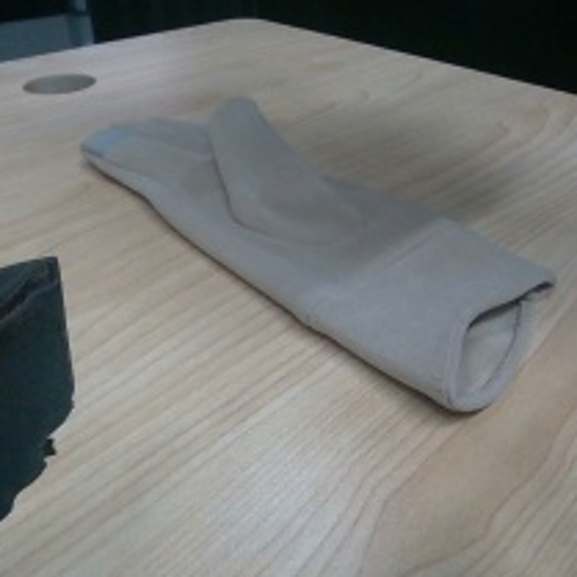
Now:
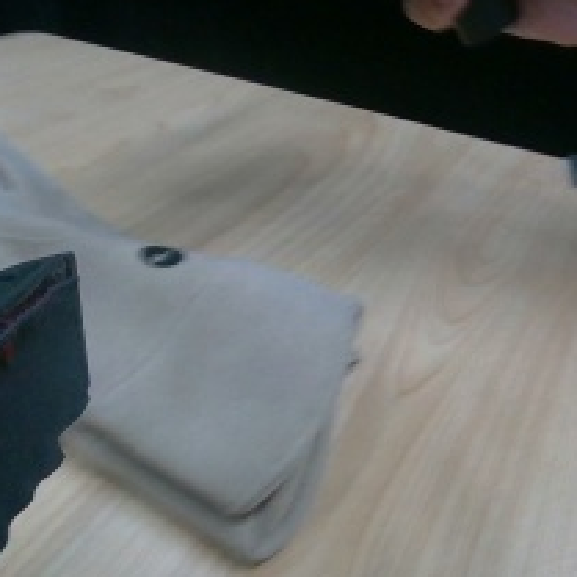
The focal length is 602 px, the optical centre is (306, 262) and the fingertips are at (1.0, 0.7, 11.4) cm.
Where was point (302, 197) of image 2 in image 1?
[500, 158]
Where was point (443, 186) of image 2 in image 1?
out of view
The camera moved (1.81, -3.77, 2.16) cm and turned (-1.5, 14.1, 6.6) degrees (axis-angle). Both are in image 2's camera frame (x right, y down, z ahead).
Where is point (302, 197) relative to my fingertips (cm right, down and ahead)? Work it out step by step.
In image 1: (500, 158)
Lens distortion: small
Without the rotation = (500, 158) rotated by (1.5, -14.1, -6.6) degrees = (333, 134)
Shift in y = 134 - 197 = -63 px
Pixels from centre = 134 - 262 = -128 px
Depth = (focal length * move down - pixels from centre * move ahead) / shift = (602 * (-3.77) - (-128) * 2.16) / (-63) = (-2269.54 - (-276.48)) / (-63) = -1993.06 / (-63) = 31.6 cm
Right of the camera = (x - centre x) * depth / focal length = (302 - 306) * 31.6 / 602 = -0.2 cm
Down from the camera = (y - centre y) * depth / focal length = (197 - 262) * 31.6 / 602 = -3.4 cm
Offset = (right, down, depth) - fingertips = (-0.2, -3.4, 31.6) - (1.0, 0.7, 11.4) = (-1.2, -4.1, 20.2) cm
Would closing now pinch that exact spot? no
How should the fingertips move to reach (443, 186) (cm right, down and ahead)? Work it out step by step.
In image 1: out of view, so can't triangulate
Depth: about 33.7 cm
Right of the camera = (x - centre x) * depth / focal length = (443 - 306) * 33.7 / 602 = 7.7 cm
Down from the camera = (y - centre y) * depth / focal length = (186 - 262) * 33.7 / 602 = -4.3 cm
Offset = (right, down, depth) - fingertips = (7.7, -4.3, 33.7) - (1.0, 0.7, 11.4) = (6.7, -5.0, 22.3) cm
Would closing now pinch that exact spot? no
